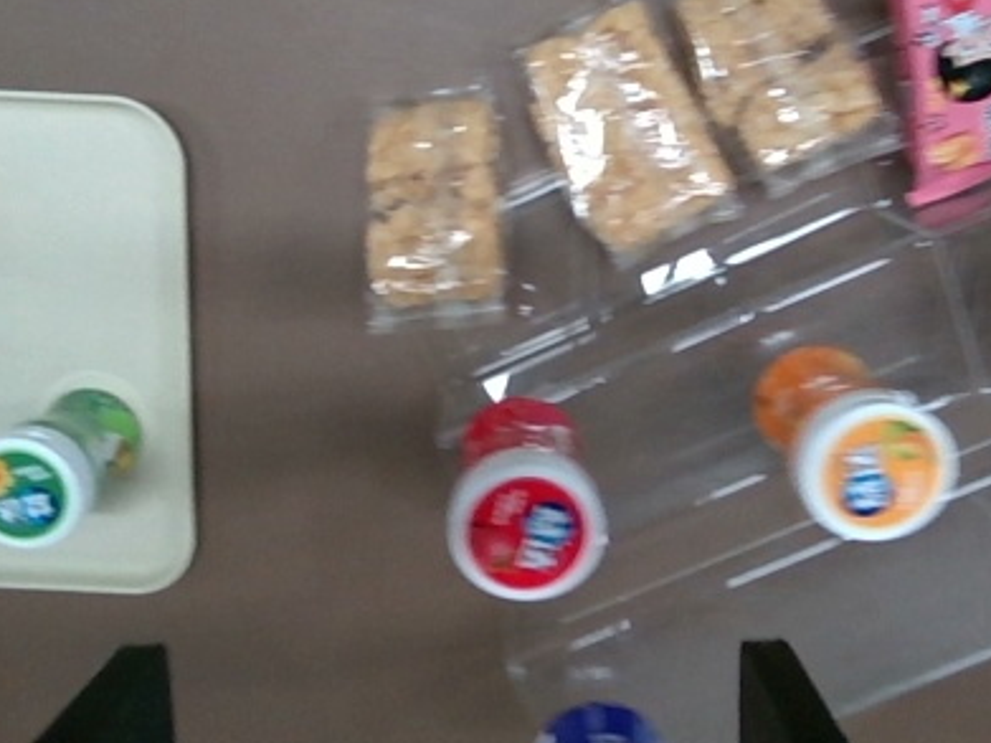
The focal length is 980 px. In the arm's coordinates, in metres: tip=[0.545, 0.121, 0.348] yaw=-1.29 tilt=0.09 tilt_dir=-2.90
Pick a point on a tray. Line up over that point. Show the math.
Tray: at (8, 267)
Going straight down, the gripper lands at: (509, 290)
Gap right in the image ~ -0.260 m
Gap up in the image ~ 0.009 m
Image right, in the arm's axes = (cos(yaw), sin(yaw)) = (cos(-1.29), sin(-1.29)) = (0.277, -0.961)
Image up, in the arm's axes = (-sin(yaw), cos(yaw)) = (0.961, 0.277)
Move = gap right * image right + gap up * image up = -0.260 * (0.277, -0.961) + 0.009 * (0.961, 0.277) = (-0.063, 0.252) m
Goal = tip + move = (0.545, 0.121) + (-0.063, 0.252) = (0.482, 0.373) m
Distance to move = sqrt((-0.063)**2 + 0.252**2) = 0.260 m
Already lined up (within 0.02 m)? 0.260 >= 0.02, so no
